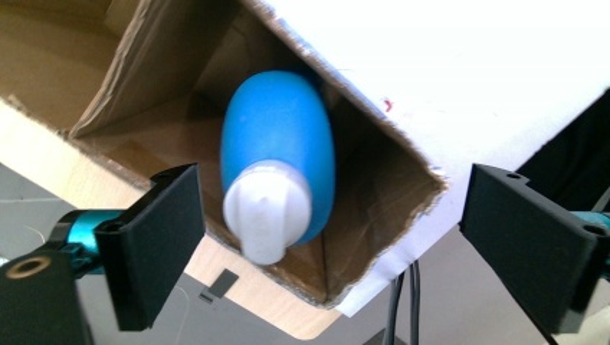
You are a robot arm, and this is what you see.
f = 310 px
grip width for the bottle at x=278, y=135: 2 inches.
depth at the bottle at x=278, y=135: 5 inches.
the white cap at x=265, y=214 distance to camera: 4 inches.
